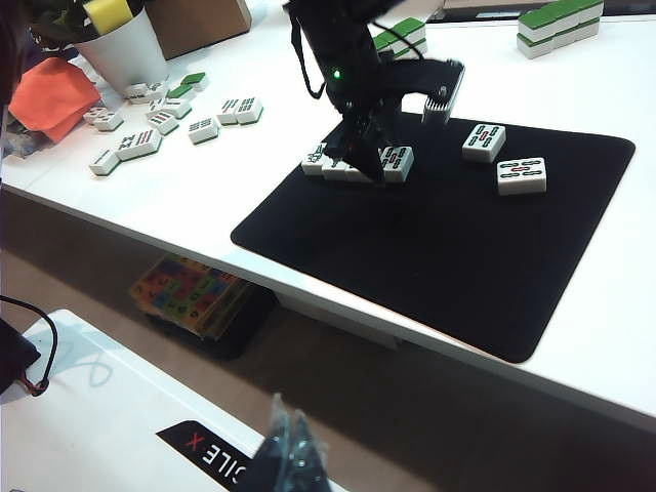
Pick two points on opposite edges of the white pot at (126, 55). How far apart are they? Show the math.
Physical size ≈ 13.3 cm
Edges: (99, 72), (158, 42)
Apparent size = √((158 - 99)² + (72 - 42)²) = 66 px
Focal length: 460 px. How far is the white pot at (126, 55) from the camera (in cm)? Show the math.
Distance from the camera = focal length · physical size / apparent size = 460 · 13.3 / 66 = 92.7 cm
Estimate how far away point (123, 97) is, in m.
1.00
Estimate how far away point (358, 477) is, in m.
1.07
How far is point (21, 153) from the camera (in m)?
0.94
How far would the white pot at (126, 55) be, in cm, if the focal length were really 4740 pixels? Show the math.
Distance from the camera = focal length · physical size / apparent size = 4740 · 13.3 / 66 = 955.2 cm
